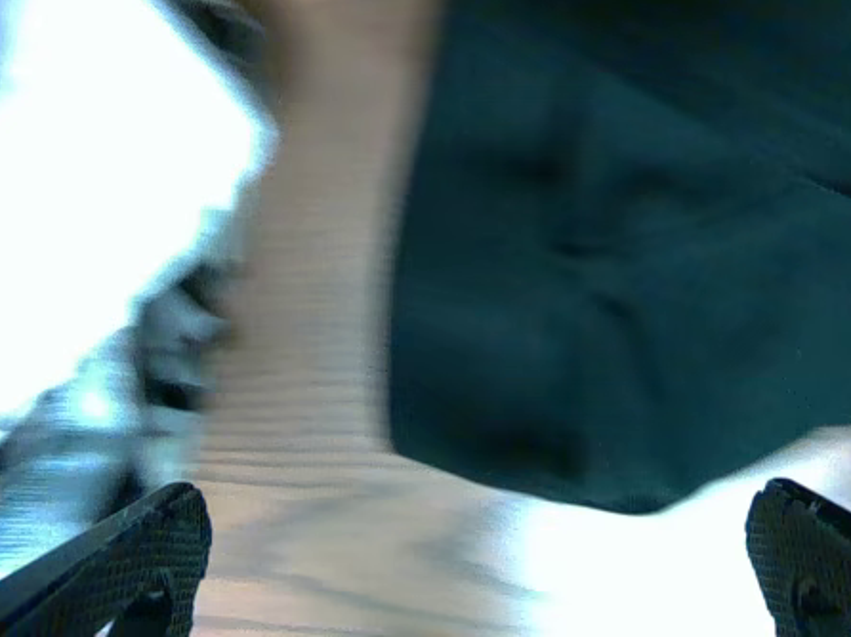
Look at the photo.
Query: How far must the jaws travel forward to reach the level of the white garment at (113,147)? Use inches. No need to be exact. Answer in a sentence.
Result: The forward distance from the fingertips along the gripper's axis to the white garment at (113,147) is 3 inches.
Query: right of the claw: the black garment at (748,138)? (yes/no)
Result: Yes
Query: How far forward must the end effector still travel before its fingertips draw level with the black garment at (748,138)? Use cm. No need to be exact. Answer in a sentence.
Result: The approach-axis offset between the TCP and the black garment at (748,138) is 12 centimeters.
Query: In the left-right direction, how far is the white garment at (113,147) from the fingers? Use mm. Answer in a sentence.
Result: Relative to the jaws, the side-to-side position of the white garment at (113,147) is 88 millimeters left.
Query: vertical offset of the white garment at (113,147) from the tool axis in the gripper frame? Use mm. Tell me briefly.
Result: Shift 39 millimeters up.
